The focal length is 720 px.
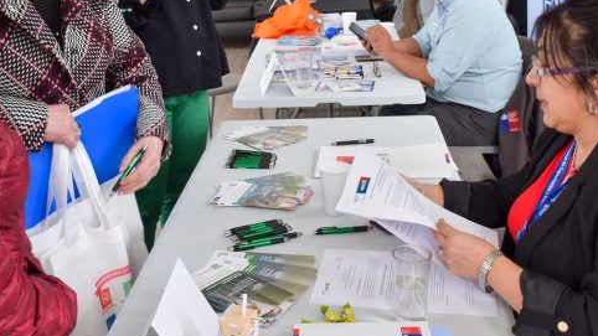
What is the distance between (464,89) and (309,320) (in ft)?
6.54

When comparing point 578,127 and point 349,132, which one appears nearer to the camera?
point 578,127

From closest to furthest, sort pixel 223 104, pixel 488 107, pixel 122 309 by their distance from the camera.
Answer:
pixel 122 309 → pixel 488 107 → pixel 223 104

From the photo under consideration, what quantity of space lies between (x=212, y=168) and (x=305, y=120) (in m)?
0.49

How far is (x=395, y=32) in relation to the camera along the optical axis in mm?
3887

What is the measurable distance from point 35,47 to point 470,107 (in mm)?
2092

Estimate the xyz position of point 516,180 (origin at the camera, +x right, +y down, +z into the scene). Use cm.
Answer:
(52, 3, 173)

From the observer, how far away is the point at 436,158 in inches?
77.7

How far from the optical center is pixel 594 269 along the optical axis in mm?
1245

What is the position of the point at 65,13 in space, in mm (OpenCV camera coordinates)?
(-513, -340, 1554)

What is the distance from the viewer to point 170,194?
250 cm

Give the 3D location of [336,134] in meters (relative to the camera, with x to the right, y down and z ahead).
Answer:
(0.12, -0.11, 2.27)

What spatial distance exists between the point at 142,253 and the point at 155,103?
41 centimetres

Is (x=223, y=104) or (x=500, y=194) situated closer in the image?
(x=500, y=194)

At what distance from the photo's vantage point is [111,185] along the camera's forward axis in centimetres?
164

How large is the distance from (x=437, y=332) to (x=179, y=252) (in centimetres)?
62

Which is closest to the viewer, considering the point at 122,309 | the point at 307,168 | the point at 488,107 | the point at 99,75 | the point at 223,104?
the point at 122,309

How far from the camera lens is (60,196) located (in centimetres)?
143

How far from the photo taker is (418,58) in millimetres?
3075

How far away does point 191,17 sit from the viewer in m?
2.39

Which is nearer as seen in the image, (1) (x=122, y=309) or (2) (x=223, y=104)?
(1) (x=122, y=309)

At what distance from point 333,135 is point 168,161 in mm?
554

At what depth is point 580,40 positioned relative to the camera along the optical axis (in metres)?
1.32
